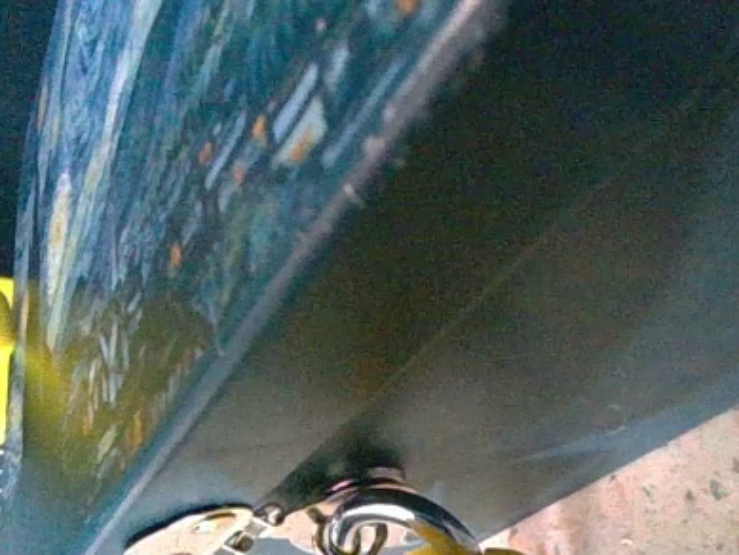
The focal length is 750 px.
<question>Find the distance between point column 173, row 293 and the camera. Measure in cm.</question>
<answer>Approx. 7.6 centimeters</answer>
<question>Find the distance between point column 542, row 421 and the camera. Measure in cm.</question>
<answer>Approx. 8.6 centimeters</answer>
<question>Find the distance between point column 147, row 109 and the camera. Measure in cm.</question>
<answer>Approx. 9.2 centimeters</answer>
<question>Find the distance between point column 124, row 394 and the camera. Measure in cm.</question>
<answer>Approx. 8.8 centimeters</answer>
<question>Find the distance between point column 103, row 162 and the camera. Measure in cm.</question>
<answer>Approx. 10.8 centimeters</answer>
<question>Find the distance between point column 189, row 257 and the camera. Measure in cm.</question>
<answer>Approx. 7.4 centimeters</answer>
